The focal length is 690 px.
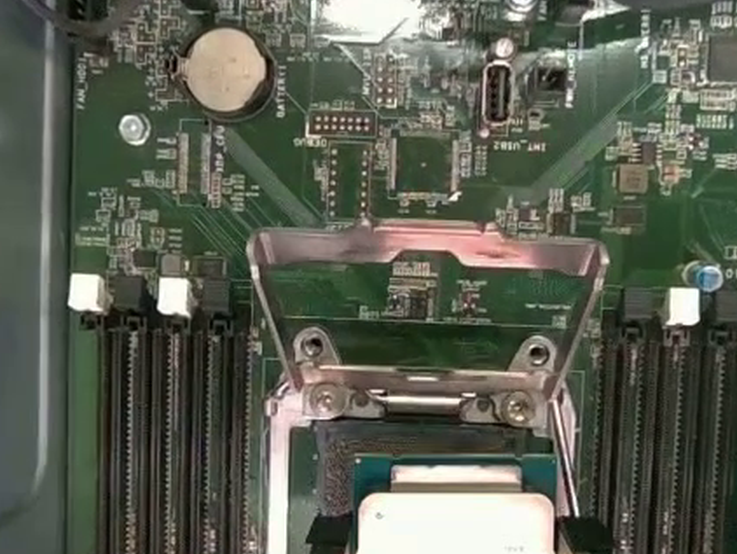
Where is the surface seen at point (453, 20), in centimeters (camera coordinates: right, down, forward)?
(2.1, -6.4, 17.1)

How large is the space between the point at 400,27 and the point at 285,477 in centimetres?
11.8

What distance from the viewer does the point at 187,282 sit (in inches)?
6.38

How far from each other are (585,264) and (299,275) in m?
0.072

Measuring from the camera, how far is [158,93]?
7.04 inches

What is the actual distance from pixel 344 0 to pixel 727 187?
4.21 inches

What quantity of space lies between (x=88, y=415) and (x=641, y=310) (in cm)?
14.1

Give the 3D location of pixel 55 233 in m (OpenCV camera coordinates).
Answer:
(-0.079, -0.011, 0.179)

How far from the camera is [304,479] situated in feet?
0.581

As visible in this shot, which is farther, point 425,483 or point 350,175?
point 350,175

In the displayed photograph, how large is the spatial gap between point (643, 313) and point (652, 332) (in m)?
0.013

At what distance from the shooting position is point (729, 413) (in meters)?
0.165

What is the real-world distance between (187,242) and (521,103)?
9.1 cm

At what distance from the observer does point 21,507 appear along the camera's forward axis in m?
0.172

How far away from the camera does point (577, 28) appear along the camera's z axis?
16.9 cm

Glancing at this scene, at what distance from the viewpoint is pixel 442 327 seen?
175 millimetres

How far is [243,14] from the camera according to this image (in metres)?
0.176

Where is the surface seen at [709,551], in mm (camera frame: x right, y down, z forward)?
(86, 70, 168)

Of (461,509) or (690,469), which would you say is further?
(690,469)

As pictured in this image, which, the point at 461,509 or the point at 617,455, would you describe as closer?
the point at 461,509

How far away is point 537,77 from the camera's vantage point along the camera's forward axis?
16.1 cm
